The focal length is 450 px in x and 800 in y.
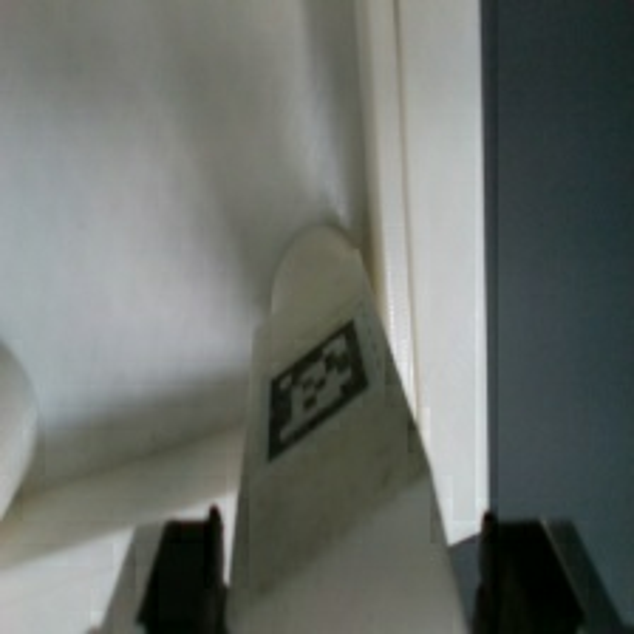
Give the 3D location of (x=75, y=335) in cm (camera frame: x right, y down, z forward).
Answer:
(-8.2, 0.4, 14.9)

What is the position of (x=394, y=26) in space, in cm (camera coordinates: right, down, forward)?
(1.8, -4.0, 11.2)

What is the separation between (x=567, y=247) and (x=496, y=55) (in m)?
0.048

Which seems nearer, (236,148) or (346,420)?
(346,420)

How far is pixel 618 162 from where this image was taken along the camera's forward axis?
0.508 ft

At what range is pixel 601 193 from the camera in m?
0.157

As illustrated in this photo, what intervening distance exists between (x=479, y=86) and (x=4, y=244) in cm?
14.5

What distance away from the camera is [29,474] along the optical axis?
0.156 meters

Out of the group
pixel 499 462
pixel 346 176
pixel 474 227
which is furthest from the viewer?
pixel 499 462

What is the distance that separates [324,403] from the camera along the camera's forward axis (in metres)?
0.081

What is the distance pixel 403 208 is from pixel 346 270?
1.9 centimetres

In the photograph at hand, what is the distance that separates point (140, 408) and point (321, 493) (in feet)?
0.359

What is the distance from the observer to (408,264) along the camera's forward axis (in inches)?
4.88

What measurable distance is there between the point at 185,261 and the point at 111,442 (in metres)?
0.046

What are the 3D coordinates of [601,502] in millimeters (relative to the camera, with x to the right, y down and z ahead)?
(113, 43, 182)

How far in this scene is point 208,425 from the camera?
159mm

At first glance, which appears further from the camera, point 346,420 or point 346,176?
point 346,176

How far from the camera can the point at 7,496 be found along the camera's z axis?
0.471 feet

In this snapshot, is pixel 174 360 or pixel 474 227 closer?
pixel 474 227

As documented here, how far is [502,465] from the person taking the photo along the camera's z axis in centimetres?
17.4

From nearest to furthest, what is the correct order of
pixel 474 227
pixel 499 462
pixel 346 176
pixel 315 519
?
pixel 315 519 → pixel 474 227 → pixel 346 176 → pixel 499 462

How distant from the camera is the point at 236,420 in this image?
0.523ft

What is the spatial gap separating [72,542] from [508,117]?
15.8 cm
